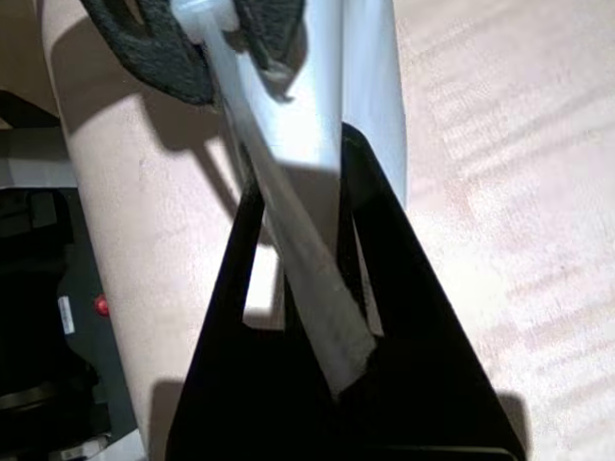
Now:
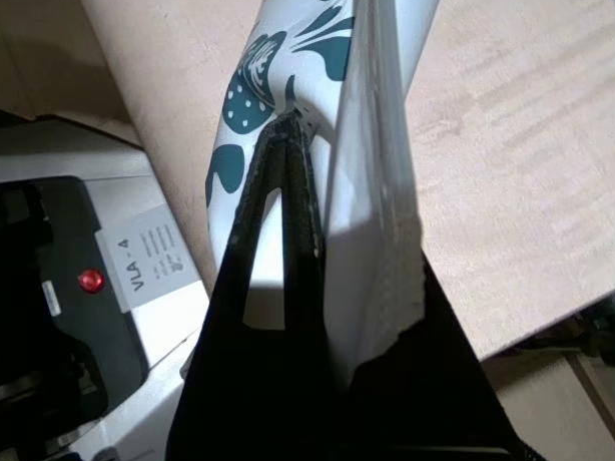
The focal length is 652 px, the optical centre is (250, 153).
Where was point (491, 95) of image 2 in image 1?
[545, 328]
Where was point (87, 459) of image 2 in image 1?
out of view
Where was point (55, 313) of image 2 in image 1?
[69, 331]
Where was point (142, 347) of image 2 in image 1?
hidden
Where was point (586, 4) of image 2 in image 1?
out of view
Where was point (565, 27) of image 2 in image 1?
out of view
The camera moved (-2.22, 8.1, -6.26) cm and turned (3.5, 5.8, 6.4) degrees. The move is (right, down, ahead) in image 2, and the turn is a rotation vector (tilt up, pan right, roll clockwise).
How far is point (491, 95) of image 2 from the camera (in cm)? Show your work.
In image 1: (545, 328)
Lens distortion: small
With the camera's turn undone = (545, 328) rotated by (-3.5, -5.8, -6.4) degrees = (492, 333)
Shift in y = 333 - 95 = 238 px
Pixels from centre = 333 - 153 = 180 px
Depth = (focal length * move down - pixels from centre * move ahead) / shift = (652 * 8.1 - 180 * (-6.26)) / 238 = (5281.2 - (-1126.8)) / 238 = 6408 / 238 = 26.9 cm
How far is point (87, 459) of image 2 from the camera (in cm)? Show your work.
In image 1: out of view, so can't triangulate
Depth by eye: about 69.8 cm
